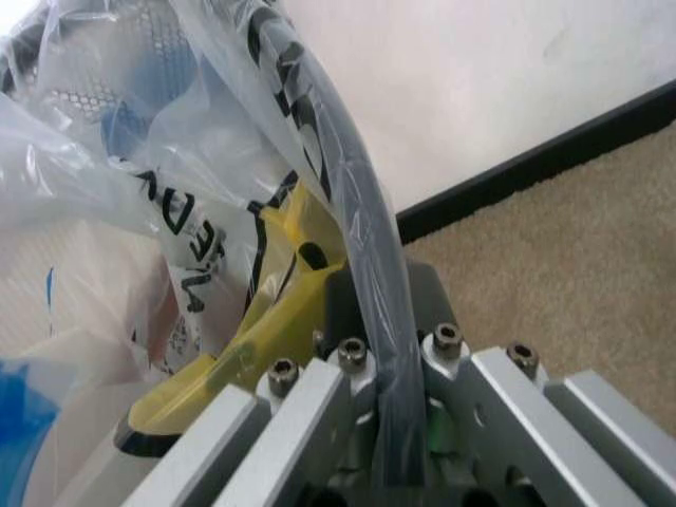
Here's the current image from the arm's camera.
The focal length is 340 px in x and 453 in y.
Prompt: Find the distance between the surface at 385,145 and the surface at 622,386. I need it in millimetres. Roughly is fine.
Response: 333

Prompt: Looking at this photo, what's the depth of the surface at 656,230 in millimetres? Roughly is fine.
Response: 408

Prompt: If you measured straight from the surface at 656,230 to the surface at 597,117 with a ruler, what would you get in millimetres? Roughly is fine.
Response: 134

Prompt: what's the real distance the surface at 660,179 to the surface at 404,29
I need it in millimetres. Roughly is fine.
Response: 363

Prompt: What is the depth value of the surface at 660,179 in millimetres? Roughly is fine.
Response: 434

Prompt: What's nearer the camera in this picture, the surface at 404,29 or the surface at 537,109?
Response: surface at 404,29

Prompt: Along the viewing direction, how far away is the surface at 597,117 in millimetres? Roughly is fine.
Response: 462

